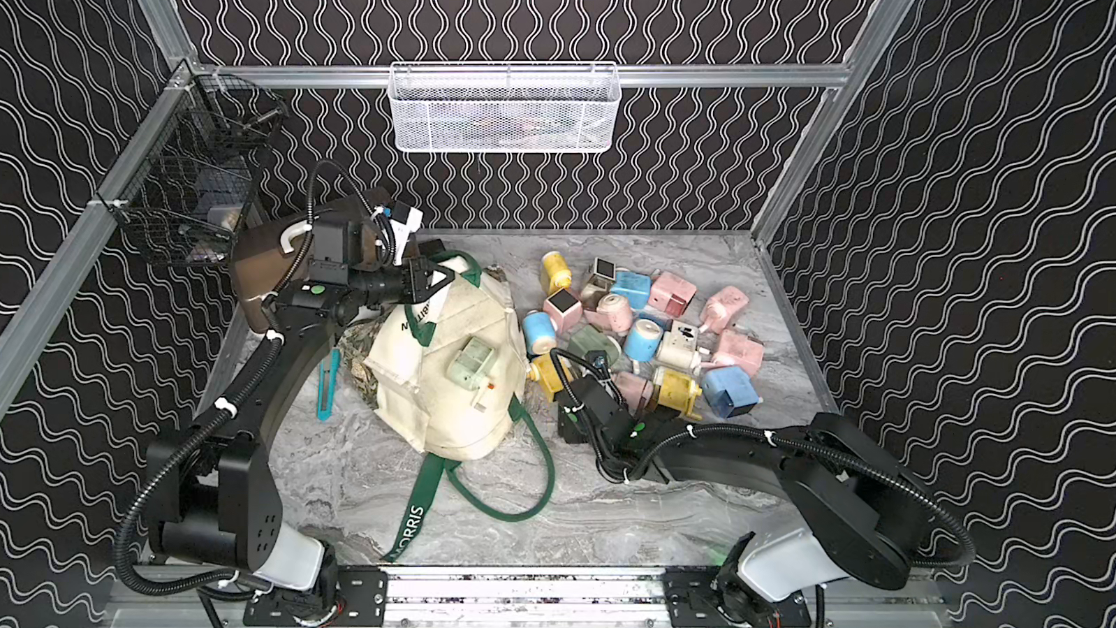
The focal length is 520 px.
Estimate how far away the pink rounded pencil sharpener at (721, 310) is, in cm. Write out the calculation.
Edges: (701, 331), (741, 290)
Physical size ≈ 10.9 cm
Apparent size = √((741 - 701)² + (331 - 290)²) = 57 px
Distance from the camera = focal length · physical size / apparent size = 520 · 10.9 / 57 = 99.4 cm
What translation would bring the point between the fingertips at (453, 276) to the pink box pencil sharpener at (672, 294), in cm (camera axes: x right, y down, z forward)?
42.7, 3.2, 24.9
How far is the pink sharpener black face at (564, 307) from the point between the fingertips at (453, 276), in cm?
28.4
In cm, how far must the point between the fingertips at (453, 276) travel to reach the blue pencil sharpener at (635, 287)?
43.5
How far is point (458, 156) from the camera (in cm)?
112.4
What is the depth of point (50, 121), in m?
0.650
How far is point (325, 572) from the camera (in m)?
0.670
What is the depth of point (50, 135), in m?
0.658
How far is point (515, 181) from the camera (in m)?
1.172
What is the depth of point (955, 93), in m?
0.740
